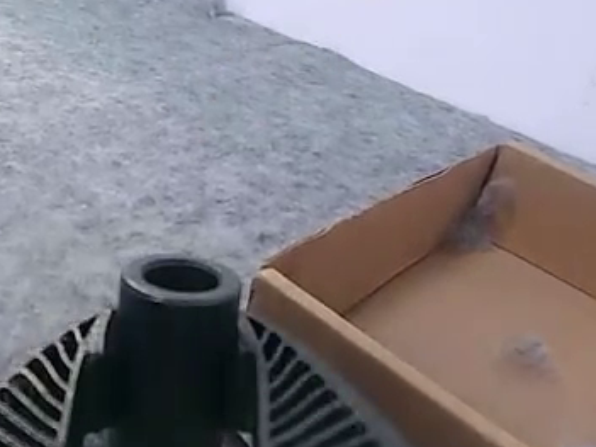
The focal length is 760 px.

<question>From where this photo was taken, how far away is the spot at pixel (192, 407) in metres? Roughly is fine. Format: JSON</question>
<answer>{"value_m": 0.12}</answer>
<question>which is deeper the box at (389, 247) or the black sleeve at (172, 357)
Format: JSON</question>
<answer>{"value": "box"}</answer>
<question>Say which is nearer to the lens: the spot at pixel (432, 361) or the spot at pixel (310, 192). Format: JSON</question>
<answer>{"value": "spot at pixel (432, 361)"}</answer>
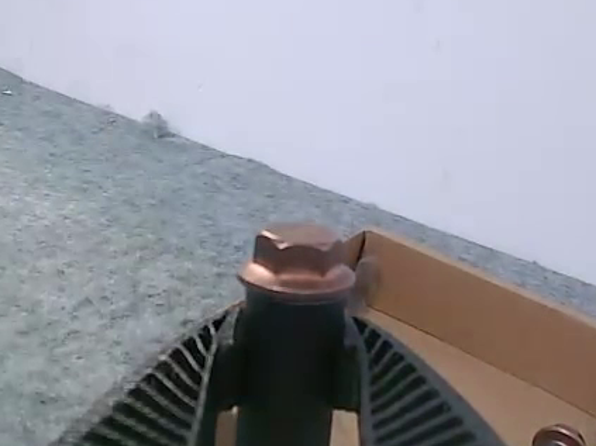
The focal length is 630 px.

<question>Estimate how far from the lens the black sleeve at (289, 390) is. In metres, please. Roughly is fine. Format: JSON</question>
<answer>{"value_m": 0.11}</answer>
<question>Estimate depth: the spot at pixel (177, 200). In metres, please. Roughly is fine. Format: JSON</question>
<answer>{"value_m": 0.41}</answer>
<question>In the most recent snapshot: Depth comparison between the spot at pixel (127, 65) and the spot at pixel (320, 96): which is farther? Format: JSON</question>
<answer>{"value": "spot at pixel (127, 65)"}</answer>
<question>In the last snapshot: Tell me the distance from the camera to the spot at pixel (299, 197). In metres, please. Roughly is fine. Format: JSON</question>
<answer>{"value_m": 0.45}</answer>
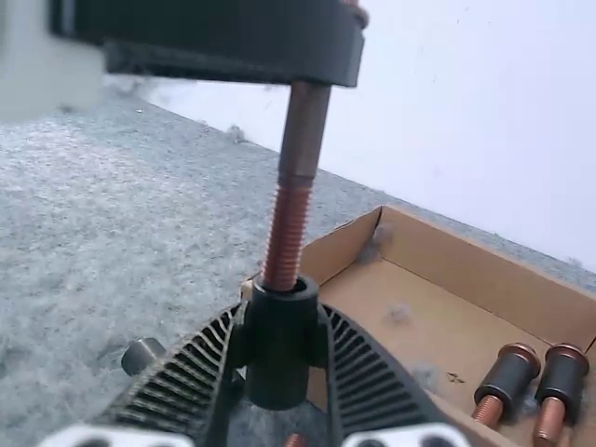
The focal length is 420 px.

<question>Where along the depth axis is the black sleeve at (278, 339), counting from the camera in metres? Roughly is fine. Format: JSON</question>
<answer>{"value_m": 0.11}</answer>
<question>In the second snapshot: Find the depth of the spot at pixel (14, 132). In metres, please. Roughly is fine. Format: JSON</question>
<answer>{"value_m": 0.47}</answer>
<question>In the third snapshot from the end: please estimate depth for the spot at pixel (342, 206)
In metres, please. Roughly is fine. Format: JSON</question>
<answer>{"value_m": 0.31}</answer>
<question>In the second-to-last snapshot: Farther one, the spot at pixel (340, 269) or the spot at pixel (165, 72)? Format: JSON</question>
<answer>{"value": "spot at pixel (165, 72)"}</answer>
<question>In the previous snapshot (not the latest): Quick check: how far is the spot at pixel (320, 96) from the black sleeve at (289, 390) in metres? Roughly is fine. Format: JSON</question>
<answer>{"value_m": 0.36}</answer>
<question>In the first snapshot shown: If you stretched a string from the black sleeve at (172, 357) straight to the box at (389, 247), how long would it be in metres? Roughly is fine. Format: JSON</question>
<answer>{"value_m": 0.15}</answer>
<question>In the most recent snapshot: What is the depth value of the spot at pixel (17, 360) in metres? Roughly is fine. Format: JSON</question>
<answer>{"value_m": 0.18}</answer>
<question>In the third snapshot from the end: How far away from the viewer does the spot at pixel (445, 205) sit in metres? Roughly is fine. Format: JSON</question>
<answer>{"value_m": 0.28}</answer>
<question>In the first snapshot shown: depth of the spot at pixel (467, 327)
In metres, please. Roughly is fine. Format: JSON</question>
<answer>{"value_m": 0.26}</answer>
